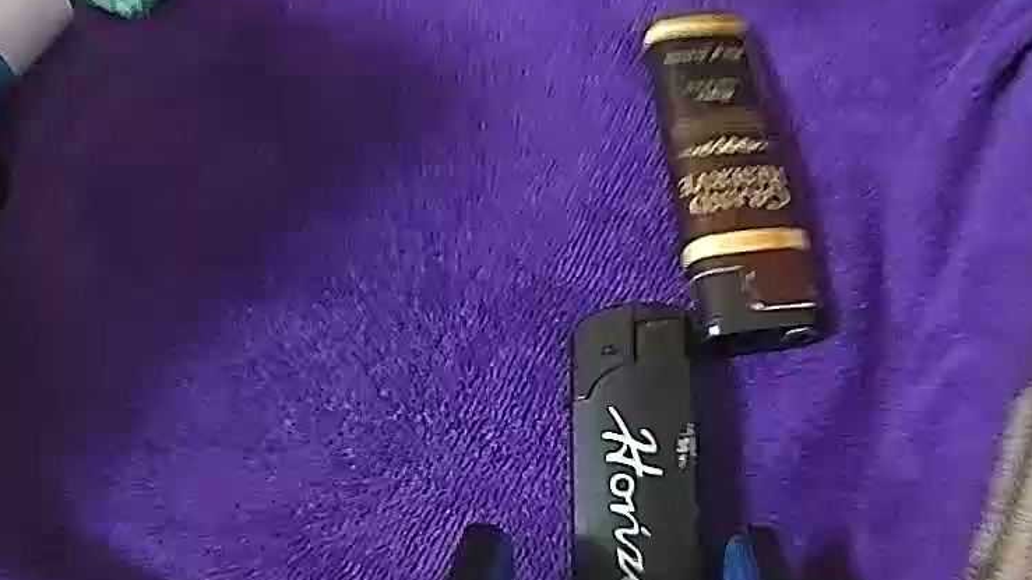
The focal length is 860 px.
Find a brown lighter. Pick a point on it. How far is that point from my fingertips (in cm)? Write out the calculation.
Where the fingertips would meet: at (625, 569), depth: about 12.9 cm
Brown lighter: at (743, 236), depth: about 15.5 cm
Ahead = object depth - fingertip depth = 15.5 - 12.9 = 2.6 cm
Right of the fingertips: about 2.2 cm
Down from the fingertips: about -5.4 cm
Total distance = sqrt(ahead^2 + right^2 + down^2) = sqrt(2.6^2 + 2.2^2 + (-5.4)^2) = 6.4 cm
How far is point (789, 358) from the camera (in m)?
0.154
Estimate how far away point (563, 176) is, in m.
0.174
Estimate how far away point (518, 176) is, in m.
0.175
